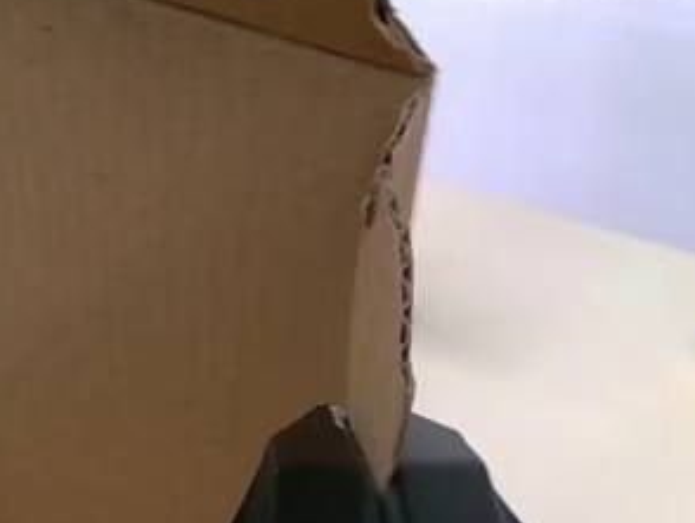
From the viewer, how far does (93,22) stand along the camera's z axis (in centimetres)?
12.1

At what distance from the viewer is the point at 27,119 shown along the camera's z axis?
138mm

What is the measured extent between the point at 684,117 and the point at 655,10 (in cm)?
8.1

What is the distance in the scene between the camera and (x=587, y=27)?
29.08 inches

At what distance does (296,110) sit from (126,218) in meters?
0.039

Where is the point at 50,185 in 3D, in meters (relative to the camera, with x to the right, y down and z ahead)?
(-0.046, -0.012, 0.141)

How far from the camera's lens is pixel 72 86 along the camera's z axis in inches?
5.08

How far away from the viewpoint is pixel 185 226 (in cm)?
12.7

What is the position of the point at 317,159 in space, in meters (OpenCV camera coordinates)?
(-0.004, -0.012, 0.109)

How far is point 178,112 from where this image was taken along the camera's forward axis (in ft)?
0.391

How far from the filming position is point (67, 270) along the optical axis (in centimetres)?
14.7

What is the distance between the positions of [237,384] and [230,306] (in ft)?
0.041

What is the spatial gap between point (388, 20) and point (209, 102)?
3.2cm

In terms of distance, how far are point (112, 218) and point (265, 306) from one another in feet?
0.097

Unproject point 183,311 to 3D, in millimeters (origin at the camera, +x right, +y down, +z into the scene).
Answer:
(-24, 7, 134)

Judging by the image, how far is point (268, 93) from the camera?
0.109 metres

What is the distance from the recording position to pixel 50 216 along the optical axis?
143mm
